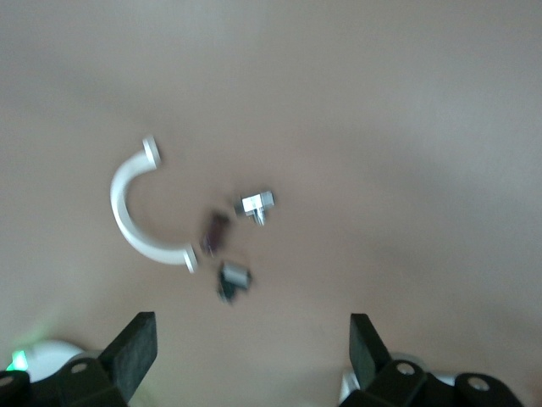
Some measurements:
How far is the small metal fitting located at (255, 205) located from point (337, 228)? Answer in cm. 13.1 centimeters
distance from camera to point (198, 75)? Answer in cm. 42.4 centimeters
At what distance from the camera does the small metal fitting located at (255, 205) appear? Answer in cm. 47.0 centimeters
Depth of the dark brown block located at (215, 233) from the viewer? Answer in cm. 48.6 centimeters
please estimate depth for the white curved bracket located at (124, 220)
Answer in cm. 49.2 centimeters
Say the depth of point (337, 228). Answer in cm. 49.9 centimeters
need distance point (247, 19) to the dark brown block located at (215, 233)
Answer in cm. 28.7 centimeters
